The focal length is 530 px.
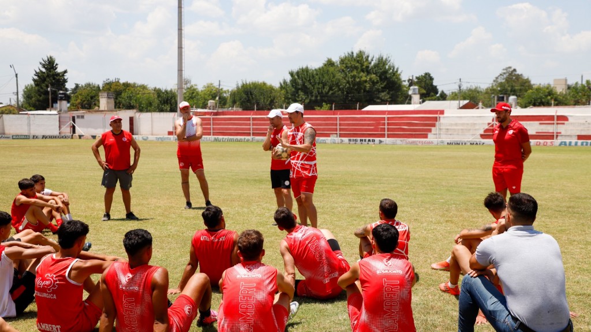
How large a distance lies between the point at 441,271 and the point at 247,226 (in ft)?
12.7

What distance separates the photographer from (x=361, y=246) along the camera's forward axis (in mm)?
6332

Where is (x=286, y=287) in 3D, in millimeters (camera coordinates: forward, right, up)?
(4555, -77, -1049)

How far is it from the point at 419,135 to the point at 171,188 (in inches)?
1454

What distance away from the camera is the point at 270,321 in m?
4.23

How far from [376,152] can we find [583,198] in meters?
18.7

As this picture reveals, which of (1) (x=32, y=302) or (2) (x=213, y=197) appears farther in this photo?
(2) (x=213, y=197)

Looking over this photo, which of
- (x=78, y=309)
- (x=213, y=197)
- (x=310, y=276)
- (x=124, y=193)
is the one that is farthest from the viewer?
(x=213, y=197)

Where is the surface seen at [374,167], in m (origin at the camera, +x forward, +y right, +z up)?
(21.14, 3.15, -0.07)

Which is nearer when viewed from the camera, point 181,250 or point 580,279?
point 580,279

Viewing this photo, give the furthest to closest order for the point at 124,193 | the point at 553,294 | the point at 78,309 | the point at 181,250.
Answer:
the point at 124,193, the point at 181,250, the point at 78,309, the point at 553,294

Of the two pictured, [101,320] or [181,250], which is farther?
[181,250]

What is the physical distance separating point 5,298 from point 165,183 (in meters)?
10.9

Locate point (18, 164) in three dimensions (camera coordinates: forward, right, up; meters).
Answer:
(22.25, -11.67, 0.07)

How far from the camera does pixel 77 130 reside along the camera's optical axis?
211ft

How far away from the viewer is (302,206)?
9.27 metres

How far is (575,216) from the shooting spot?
10.3m

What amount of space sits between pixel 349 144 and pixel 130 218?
33892mm

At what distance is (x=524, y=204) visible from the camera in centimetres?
398

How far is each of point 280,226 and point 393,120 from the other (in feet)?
152

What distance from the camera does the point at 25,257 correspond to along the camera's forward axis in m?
5.12

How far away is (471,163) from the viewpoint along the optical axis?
899 inches

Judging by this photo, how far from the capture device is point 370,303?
14.0 ft
